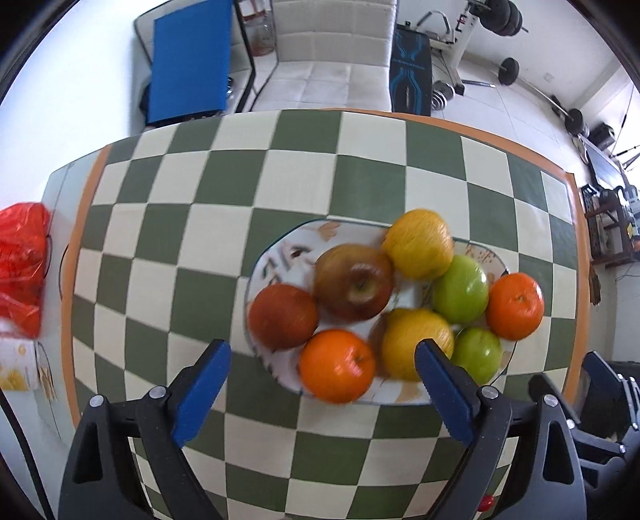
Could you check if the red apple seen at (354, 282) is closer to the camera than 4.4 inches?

no

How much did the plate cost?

I can't tell what the plate cost from this photo.

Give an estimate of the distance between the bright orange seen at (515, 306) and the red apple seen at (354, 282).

Around 5.6 inches.

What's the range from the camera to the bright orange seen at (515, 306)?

6.2 inches.

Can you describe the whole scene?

A plate of mixed fruit in red, orange, yellow and green sits on a round-edged table, with dark gripper fingers with blue pads reaching in from the bottom. Behind the table are a pale padded chair, a blue panel and some weightlifting equipment on a light tiled floor.

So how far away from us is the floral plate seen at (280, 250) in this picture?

It's 8.4 inches away.

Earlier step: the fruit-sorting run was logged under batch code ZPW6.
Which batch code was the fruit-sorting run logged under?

The run was logged under batch code ZPW6.

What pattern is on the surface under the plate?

The surface has a green and cream checkered pattern.

